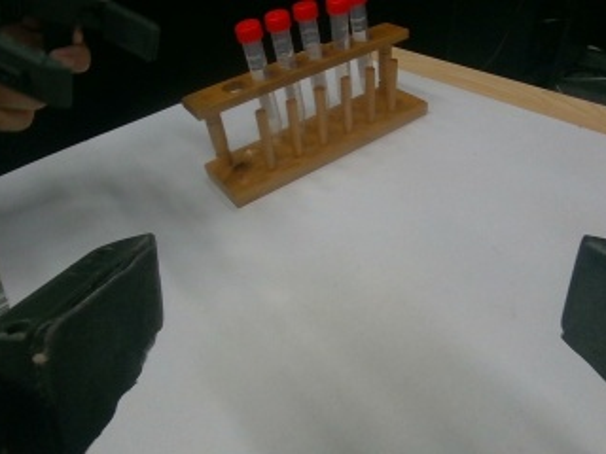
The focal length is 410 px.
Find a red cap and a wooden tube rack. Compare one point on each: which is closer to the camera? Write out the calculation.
Red cap: pixel (249, 31), depth: about 33.2 cm
Wooden tube rack: pixel (250, 169), depth: about 38.7 cm
Compare the depths: 33.2 < 38.7
Closer: red cap
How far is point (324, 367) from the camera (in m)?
0.250
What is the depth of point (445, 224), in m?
0.330
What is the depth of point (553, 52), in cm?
148.8
